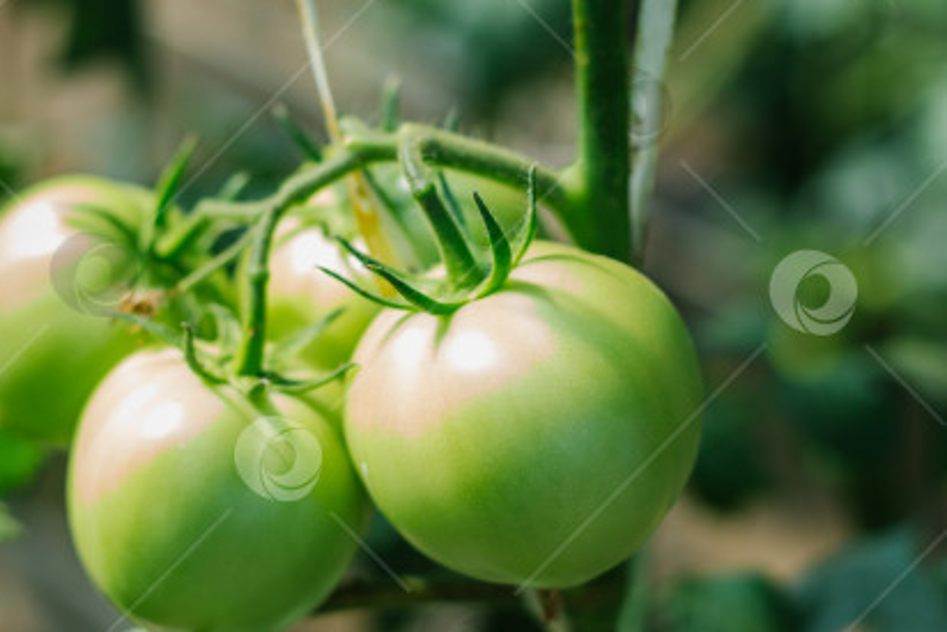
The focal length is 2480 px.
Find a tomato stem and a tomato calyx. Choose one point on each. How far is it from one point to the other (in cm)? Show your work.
Tomato stem: pixel (355, 164), depth: about 50.8 cm
Tomato calyx: pixel (451, 251), depth: about 49.1 cm
Offset in the image plane: about 2.7 cm
Depth offset = 50.8 - 49.1 = 1.7 cm
Distance = sqrt(offset in the image plane^2 + depth offset^2) = sqrt(2.7^2 + 1.7^2) = 3.2 cm
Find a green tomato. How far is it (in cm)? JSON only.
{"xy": [529, 421], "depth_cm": 47.3}
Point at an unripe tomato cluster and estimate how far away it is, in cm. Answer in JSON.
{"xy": [302, 460], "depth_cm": 50.6}
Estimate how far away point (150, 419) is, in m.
0.506
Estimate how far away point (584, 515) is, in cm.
47.8
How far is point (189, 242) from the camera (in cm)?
56.0
